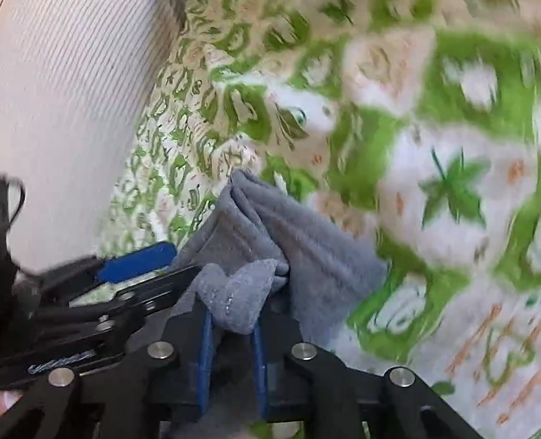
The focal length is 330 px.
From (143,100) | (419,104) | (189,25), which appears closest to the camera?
(419,104)

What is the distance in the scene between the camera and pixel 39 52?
0.390 m

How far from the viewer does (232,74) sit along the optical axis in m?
0.234

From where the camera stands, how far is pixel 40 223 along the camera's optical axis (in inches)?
19.70

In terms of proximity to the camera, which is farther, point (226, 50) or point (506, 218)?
point (226, 50)

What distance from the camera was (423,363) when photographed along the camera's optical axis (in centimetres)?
9.2

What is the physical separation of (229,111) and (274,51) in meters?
0.057

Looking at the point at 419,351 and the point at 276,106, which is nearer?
the point at 419,351

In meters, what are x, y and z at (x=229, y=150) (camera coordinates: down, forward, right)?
(-0.047, 0.216, -0.027)

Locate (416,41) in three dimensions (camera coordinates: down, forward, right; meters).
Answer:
(-0.073, 0.114, 0.065)

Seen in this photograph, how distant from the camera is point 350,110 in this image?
13.9 cm

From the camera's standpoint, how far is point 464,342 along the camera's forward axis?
0.275 feet

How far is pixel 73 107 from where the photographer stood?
44.9cm

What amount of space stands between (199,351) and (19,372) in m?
0.110

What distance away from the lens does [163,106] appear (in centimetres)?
37.6

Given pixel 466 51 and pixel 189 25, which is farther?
pixel 189 25

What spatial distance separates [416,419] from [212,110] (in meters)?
0.270

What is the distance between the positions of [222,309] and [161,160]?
0.855 feet

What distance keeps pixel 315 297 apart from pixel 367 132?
0.227 ft

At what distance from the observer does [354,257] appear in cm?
11.9

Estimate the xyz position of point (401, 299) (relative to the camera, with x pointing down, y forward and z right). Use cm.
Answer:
(2.8, 10.5, 4.6)

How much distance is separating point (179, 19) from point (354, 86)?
0.436 metres

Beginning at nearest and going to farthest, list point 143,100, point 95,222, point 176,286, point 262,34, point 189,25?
point 176,286 < point 262,34 < point 189,25 < point 143,100 < point 95,222
